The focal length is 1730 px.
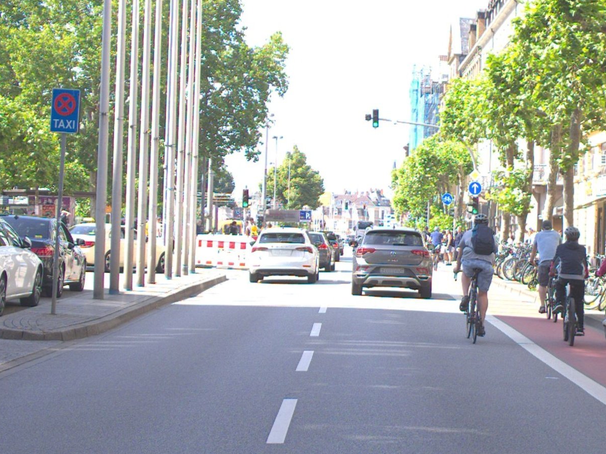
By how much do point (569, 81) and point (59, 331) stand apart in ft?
52.2

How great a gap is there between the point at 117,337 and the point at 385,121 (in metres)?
53.1

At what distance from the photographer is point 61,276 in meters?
30.6

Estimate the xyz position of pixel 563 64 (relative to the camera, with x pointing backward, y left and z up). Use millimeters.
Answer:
(-33509, -5061, 3134)

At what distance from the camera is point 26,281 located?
26204 millimetres

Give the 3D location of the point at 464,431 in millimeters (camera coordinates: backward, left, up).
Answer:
(-13160, -1232, -1552)

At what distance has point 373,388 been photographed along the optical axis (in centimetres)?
1672

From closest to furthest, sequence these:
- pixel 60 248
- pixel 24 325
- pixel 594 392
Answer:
pixel 594 392 → pixel 24 325 → pixel 60 248

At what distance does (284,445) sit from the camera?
12220 mm

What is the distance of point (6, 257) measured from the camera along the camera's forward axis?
82.5 ft

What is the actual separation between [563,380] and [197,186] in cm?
2661

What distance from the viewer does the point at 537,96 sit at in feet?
134

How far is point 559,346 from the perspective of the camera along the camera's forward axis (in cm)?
2402

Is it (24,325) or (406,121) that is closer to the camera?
(24,325)

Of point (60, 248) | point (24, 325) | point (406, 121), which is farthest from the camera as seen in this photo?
point (406, 121)

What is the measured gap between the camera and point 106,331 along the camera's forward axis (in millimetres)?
23665

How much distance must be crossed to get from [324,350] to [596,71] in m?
15.7

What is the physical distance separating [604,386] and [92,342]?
784 centimetres

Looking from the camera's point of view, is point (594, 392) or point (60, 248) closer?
point (594, 392)

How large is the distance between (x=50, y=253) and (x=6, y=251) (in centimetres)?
526

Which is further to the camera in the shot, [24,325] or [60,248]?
[60,248]

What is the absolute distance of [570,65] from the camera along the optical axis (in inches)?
1387

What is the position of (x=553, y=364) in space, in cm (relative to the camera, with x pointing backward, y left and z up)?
(-2068, -301, -164)
